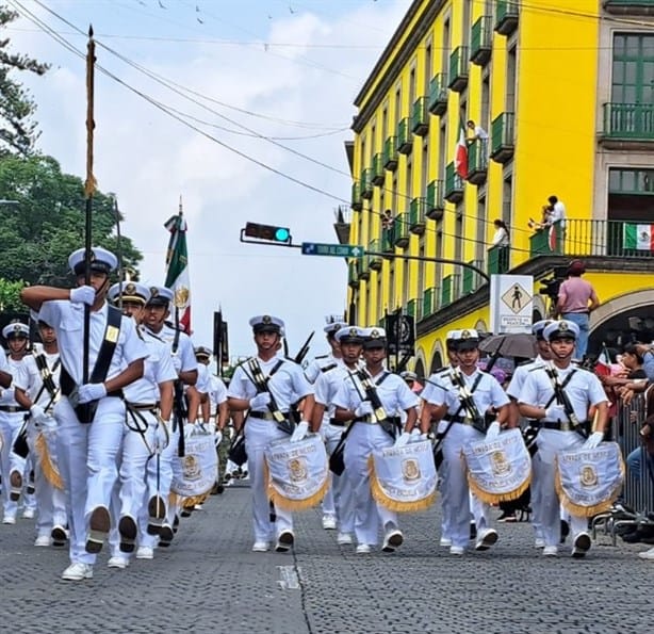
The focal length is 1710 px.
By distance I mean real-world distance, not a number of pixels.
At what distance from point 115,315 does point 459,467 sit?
4.55 m

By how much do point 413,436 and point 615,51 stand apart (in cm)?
2771

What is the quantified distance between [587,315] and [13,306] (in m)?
48.5

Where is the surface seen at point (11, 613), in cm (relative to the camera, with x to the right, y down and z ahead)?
(-170, 159, 923)

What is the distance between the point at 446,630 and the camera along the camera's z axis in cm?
886

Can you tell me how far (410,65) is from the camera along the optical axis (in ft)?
201

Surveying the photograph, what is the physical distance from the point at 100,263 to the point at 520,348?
1214 cm

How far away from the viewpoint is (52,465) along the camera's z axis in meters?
13.8

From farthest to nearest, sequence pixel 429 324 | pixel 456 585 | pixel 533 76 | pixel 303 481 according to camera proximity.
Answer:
pixel 429 324
pixel 533 76
pixel 303 481
pixel 456 585

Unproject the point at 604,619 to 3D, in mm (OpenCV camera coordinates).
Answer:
(1541, 1680, 9523)

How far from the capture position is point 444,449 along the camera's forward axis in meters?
15.0

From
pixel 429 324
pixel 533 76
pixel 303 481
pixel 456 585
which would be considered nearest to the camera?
pixel 456 585

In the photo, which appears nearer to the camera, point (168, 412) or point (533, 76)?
point (168, 412)

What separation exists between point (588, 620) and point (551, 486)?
4.98 metres

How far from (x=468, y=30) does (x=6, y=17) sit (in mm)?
15758

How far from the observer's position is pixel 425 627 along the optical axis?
353 inches

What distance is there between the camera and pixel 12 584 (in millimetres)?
10781

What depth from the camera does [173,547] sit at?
14.8 m

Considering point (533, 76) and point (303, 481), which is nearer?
point (303, 481)

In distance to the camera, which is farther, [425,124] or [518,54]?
[425,124]

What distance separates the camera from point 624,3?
4012 centimetres

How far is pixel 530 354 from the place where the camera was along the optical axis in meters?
23.0

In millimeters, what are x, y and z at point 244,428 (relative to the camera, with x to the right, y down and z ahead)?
(-711, 963, 14766)
